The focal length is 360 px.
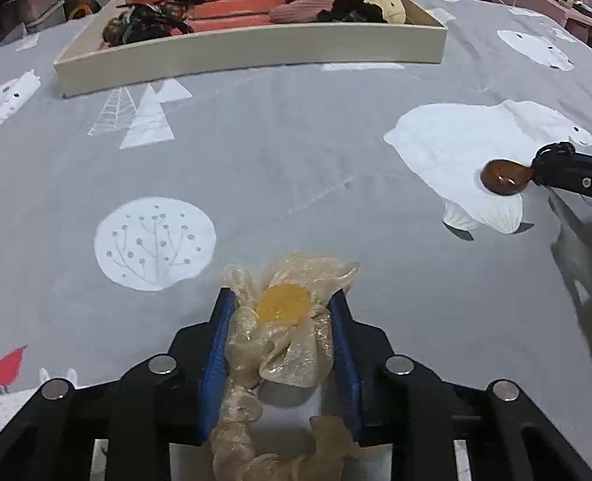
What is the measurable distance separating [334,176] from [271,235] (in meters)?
0.048

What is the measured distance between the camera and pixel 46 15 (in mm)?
1834

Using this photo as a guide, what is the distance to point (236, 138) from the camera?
20.1 cm

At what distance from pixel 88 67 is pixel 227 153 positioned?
0.503 feet

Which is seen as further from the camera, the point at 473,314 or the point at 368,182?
the point at 368,182

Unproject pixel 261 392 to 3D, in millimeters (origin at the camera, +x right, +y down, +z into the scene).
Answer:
(-11, 53, 117)

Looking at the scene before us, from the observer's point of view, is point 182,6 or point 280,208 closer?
point 280,208

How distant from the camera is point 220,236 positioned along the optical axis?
0.522 feet

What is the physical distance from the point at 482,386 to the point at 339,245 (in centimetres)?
8.6

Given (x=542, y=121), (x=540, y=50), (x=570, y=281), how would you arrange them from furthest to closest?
(x=540, y=50), (x=542, y=121), (x=570, y=281)

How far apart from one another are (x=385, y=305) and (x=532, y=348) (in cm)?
6.9

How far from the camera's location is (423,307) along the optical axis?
0.137 meters

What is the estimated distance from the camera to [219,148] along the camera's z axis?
19.6cm

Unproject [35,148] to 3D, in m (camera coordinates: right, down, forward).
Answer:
(-0.184, -0.061, 0.199)

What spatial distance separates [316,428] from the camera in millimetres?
101

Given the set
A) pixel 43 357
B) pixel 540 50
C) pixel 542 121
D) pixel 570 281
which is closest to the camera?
pixel 43 357

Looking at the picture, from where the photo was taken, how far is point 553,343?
12.3 centimetres

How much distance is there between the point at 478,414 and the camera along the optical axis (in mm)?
67

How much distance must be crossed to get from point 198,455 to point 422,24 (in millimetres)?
360

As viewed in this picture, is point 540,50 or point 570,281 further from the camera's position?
point 540,50

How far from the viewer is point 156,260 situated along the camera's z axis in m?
0.150

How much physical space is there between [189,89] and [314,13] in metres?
0.154

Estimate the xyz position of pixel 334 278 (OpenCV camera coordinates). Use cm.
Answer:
(1.4, 1.4, 12.9)
